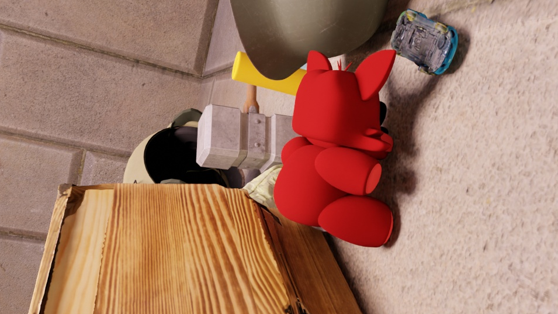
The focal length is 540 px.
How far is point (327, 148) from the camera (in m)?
0.518
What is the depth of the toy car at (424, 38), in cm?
53.1
